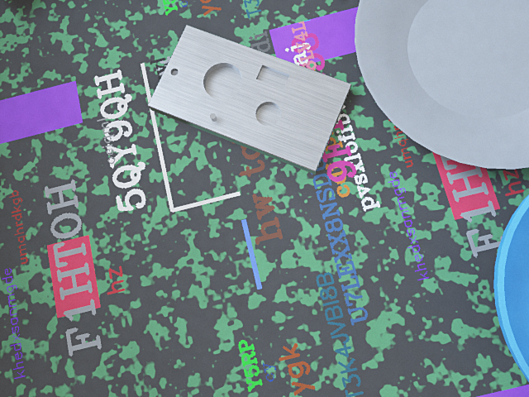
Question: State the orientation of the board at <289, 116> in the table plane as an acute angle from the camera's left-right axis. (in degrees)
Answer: 23 degrees

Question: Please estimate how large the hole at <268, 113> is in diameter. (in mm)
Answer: 19 millimeters

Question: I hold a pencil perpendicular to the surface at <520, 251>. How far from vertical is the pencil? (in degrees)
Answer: 38 degrees

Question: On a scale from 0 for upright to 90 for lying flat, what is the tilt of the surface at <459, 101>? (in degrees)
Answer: 90 degrees

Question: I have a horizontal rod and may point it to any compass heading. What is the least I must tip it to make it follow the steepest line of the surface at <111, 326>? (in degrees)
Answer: 0 degrees

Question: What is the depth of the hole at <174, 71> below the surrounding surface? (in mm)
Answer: 4 millimeters

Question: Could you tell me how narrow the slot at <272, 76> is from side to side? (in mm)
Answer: 12 millimeters

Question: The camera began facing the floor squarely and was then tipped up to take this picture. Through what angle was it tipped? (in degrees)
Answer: 11 degrees

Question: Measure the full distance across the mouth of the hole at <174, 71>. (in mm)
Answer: 6 millimeters

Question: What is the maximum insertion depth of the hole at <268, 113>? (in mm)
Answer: 6 millimeters

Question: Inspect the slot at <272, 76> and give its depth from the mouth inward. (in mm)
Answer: 4 millimeters

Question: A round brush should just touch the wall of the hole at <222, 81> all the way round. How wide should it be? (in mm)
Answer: 30 millimeters

